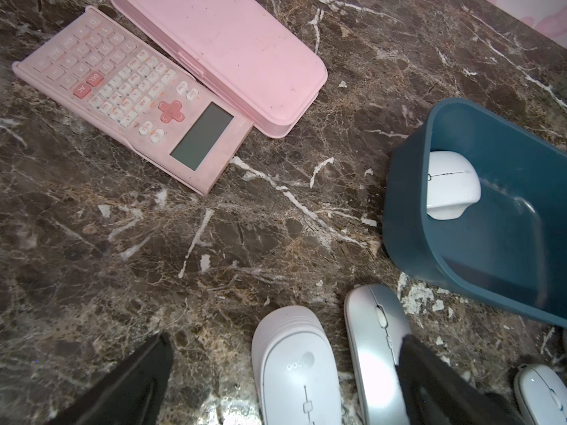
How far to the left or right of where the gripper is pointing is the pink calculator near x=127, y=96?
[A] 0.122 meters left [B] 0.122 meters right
A
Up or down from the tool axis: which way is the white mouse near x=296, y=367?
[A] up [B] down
B
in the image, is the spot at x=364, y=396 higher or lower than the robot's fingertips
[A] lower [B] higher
A
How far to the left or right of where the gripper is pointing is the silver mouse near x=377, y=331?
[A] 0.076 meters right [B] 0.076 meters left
A
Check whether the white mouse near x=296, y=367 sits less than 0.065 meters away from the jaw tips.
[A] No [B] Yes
A
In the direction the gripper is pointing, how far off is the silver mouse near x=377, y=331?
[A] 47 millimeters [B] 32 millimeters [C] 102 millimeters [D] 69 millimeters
D
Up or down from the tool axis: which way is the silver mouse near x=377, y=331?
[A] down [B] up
A
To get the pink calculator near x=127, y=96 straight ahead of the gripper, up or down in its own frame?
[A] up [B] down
A
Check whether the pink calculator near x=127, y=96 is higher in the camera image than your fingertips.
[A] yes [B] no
A
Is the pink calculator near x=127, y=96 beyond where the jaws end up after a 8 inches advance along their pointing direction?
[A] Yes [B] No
B
